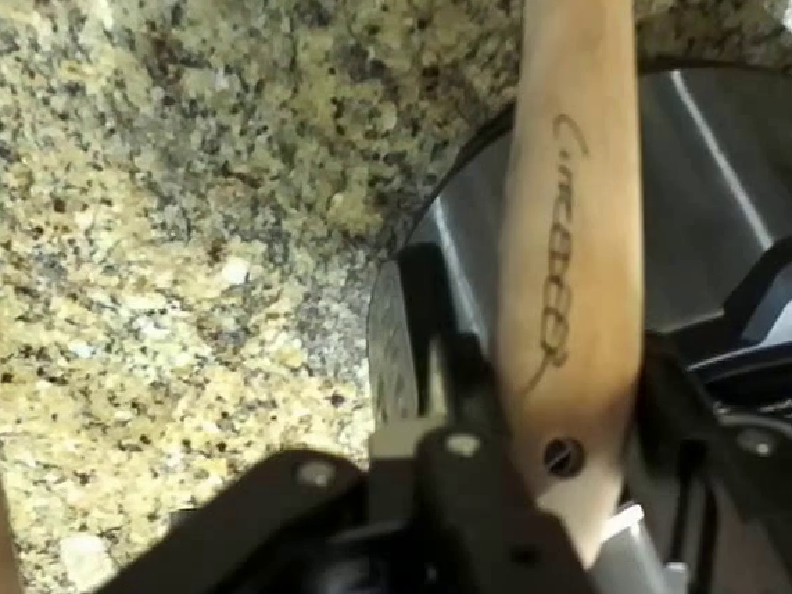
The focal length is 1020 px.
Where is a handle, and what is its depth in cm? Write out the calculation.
Pixel: (569, 239)
Endpoints: (507, 180), (639, 186)
Size in the image = sqrt((639 - 507)**2 + (186 - 180)**2) = 132 px
Real size ~ 2.0 cm
Distance = focal length * real size / size in the image = 1020 * 2.0 / 132 = 15.5 cm
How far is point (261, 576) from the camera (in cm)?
10.2
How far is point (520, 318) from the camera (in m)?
0.157
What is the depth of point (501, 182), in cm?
38.9
